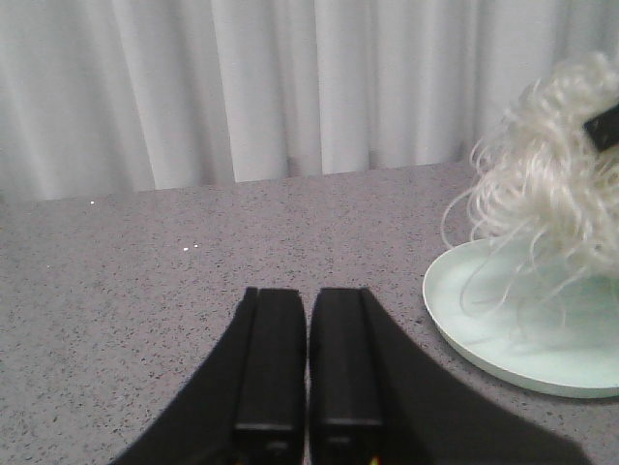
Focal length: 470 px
point <10, 383> distance from lens ... 0.366 metres
extra depth of point <427, 259> over point <334, 446> ... 0.393 metres
point <41, 109> compared to point <515, 280>, nearer ... point <515, 280>
depth to point <192, 27> ... 0.624 metres
point <427, 183> distance to camera ... 0.630 metres
